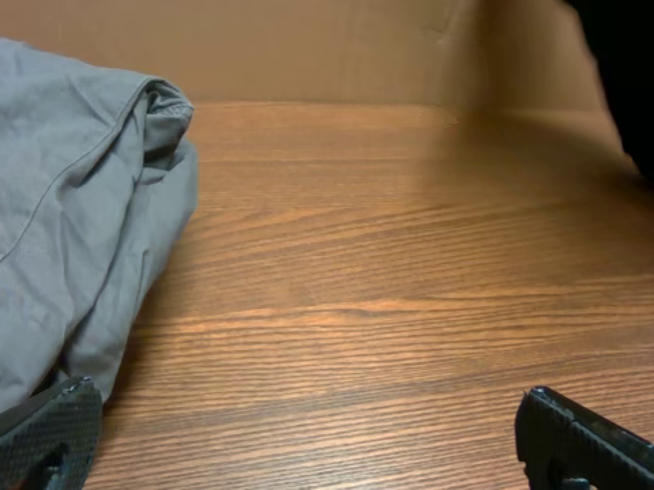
### When you look at this picture and think about how far things are from the camera, which would you say is nearer, the spot at pixel (515, 389) or the spot at pixel (74, 221)?
the spot at pixel (74, 221)

### Give a pixel on a brown cardboard wall, and its distance along the optical axis in meters.
(324, 49), 0.588 m

